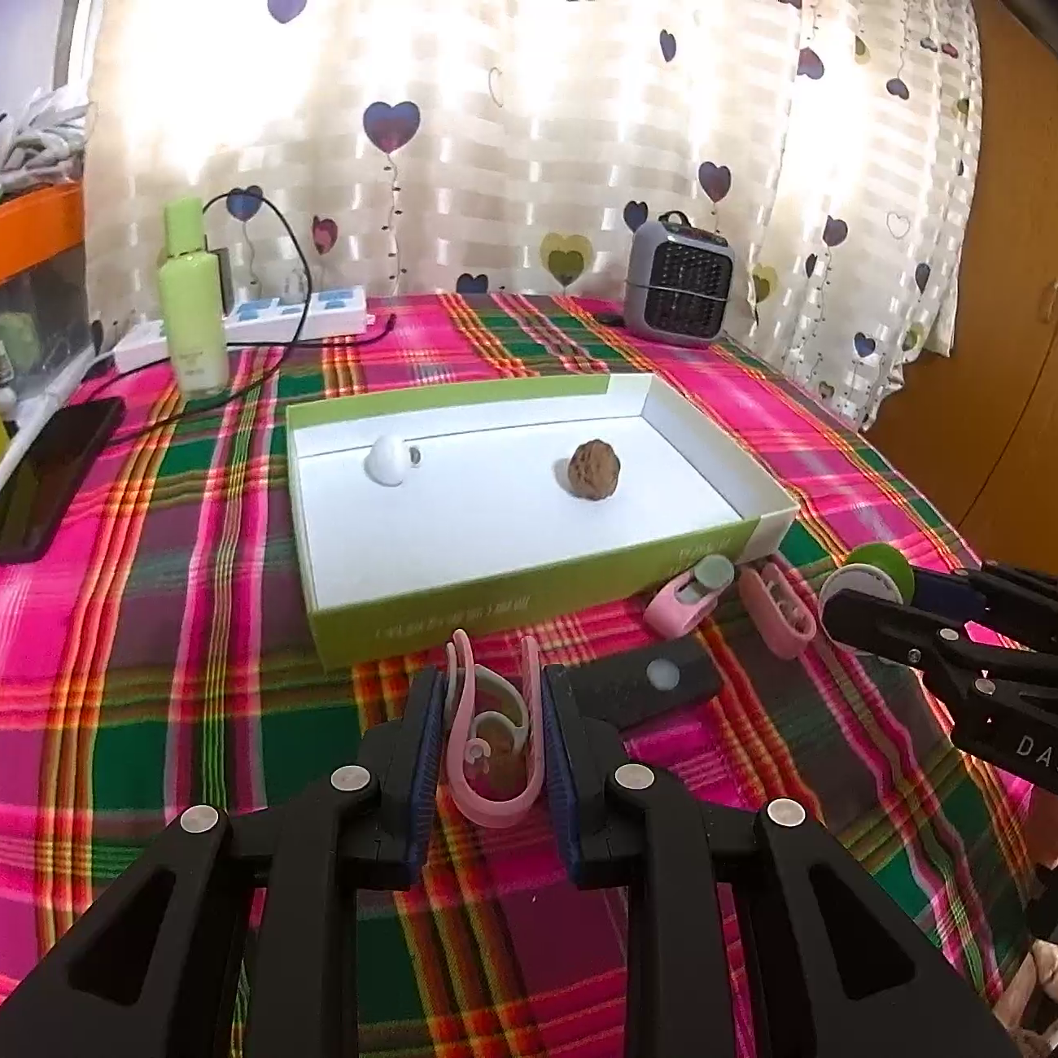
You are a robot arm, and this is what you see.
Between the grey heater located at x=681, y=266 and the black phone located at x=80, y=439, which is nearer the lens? the black phone
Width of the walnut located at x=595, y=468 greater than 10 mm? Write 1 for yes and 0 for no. 1
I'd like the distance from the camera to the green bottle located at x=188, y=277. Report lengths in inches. 10.2 in
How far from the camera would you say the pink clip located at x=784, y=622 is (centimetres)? 19.6 cm
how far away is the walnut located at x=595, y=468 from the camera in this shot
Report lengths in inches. 10.0 in
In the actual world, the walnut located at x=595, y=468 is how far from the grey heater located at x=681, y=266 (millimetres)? 323 mm
